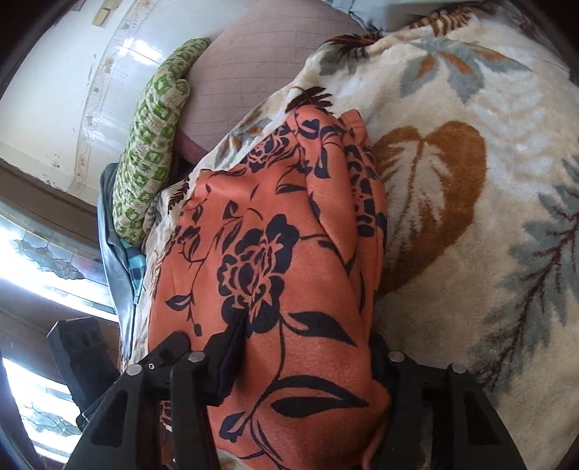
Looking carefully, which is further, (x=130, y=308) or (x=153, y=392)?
(x=130, y=308)

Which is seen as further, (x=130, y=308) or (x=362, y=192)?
(x=130, y=308)

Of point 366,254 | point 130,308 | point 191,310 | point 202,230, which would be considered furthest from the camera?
point 130,308

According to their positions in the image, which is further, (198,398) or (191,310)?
(191,310)

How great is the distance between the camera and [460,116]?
107 mm

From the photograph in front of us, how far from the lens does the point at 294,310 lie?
0.276ft

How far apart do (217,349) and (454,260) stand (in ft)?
0.41

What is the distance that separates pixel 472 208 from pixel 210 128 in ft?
1.62

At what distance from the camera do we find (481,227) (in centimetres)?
8.7

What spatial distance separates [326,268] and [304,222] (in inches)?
1.01

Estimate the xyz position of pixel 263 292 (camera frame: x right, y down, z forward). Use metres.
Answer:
(-0.013, 0.017, 0.098)

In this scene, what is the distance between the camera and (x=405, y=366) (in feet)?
0.23

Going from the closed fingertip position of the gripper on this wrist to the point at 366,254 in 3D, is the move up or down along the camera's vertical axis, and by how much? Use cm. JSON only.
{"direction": "up", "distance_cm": 3.7}

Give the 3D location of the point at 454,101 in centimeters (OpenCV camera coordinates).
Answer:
(13.1, -12.4, 11.1)

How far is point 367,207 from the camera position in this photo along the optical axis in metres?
0.11

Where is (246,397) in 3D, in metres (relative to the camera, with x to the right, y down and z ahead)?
(-0.020, 0.061, 0.079)

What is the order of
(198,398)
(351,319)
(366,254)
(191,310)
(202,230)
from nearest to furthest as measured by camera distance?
(198,398) → (351,319) → (366,254) → (191,310) → (202,230)

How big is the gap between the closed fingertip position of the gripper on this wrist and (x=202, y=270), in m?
0.08

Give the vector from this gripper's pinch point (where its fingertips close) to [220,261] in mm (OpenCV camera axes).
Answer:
(-51, -32, 16)

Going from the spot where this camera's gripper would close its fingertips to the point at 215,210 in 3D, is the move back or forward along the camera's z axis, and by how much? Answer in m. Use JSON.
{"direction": "forward", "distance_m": 0.060}

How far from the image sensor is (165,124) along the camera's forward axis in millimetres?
359

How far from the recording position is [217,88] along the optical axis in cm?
33.7

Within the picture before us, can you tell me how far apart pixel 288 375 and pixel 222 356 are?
2.8 cm

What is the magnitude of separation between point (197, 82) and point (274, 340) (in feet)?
1.68

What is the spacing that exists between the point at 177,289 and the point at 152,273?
0.36m

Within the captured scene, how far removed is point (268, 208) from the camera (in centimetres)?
12.2

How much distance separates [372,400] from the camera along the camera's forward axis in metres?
0.06
